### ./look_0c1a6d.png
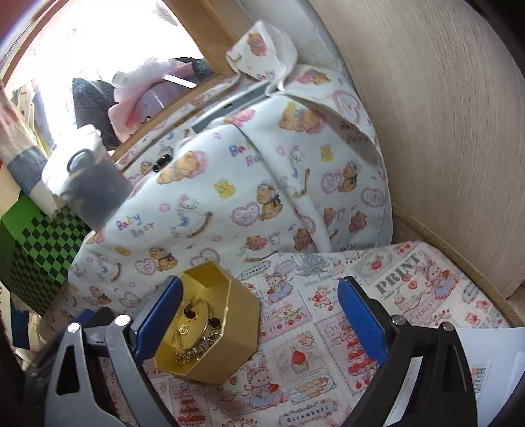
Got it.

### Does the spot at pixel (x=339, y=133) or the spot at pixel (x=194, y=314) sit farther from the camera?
the spot at pixel (x=194, y=314)

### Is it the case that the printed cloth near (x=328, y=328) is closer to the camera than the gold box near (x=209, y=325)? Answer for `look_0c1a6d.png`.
yes

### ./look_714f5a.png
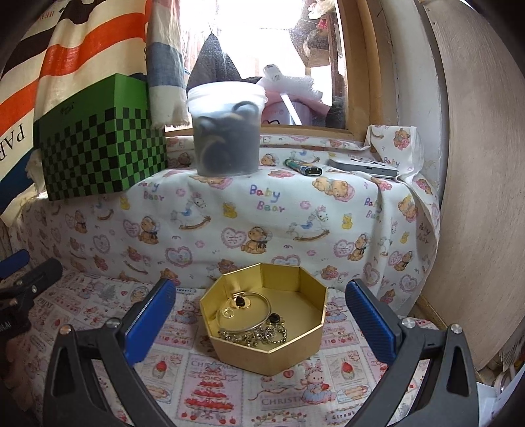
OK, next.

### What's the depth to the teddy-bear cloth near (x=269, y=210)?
0.202 metres

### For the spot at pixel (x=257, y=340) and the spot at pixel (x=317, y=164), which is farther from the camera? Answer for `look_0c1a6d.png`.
the spot at pixel (x=317, y=164)

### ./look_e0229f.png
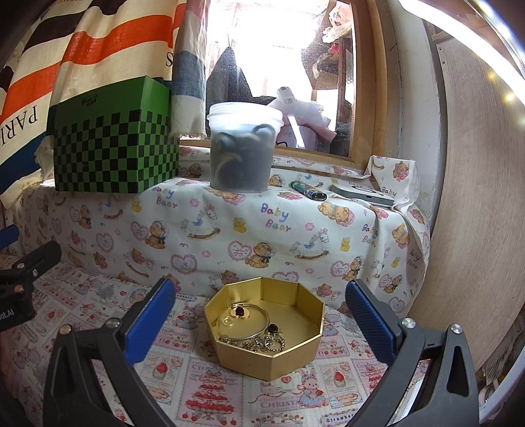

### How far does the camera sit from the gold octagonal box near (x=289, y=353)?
0.133 metres

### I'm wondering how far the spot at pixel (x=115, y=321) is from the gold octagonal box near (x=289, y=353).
0.127 metres

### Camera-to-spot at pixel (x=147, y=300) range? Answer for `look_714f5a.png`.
0.080 metres

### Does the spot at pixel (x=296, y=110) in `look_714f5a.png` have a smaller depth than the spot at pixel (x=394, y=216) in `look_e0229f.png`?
no

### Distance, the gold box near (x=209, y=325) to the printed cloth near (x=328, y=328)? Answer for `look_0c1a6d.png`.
0.116 metres

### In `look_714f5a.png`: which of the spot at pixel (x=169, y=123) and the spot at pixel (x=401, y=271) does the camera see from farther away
the spot at pixel (x=401, y=271)

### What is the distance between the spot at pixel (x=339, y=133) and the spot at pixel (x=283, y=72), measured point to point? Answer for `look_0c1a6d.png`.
0.081 metres

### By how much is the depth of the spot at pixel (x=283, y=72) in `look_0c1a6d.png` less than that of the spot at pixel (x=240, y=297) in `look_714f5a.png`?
0.068 metres

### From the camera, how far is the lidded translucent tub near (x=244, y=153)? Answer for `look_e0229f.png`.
0.213 metres

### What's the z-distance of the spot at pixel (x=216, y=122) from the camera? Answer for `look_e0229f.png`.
0.204 metres

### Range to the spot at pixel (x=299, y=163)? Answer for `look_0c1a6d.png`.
0.176 metres

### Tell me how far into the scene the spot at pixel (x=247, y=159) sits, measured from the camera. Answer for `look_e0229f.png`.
0.217 metres

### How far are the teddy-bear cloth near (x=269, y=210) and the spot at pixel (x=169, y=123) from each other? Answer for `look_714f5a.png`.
0.165 metres

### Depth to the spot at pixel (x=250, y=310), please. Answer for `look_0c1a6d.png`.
0.157 metres

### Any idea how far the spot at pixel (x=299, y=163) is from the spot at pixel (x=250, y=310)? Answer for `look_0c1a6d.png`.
0.136 metres

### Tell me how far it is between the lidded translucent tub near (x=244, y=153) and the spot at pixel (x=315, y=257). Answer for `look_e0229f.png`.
0.145 metres

